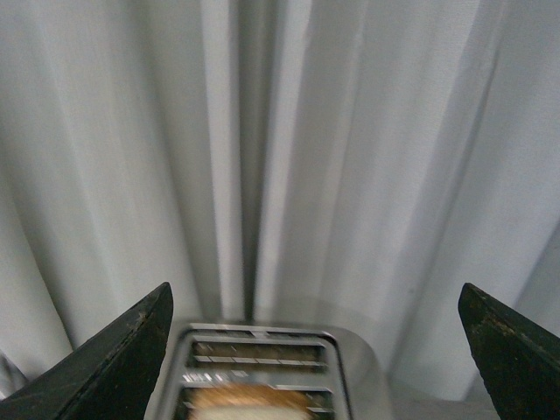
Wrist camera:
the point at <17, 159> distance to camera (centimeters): 38.0
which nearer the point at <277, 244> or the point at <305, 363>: point at <305, 363>
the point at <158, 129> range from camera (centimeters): 35.0
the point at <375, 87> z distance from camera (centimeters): 36.1
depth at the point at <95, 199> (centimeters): 36.5
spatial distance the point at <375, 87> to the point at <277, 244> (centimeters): 20.5
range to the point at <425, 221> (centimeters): 39.9
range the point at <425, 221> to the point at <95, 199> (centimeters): 36.3
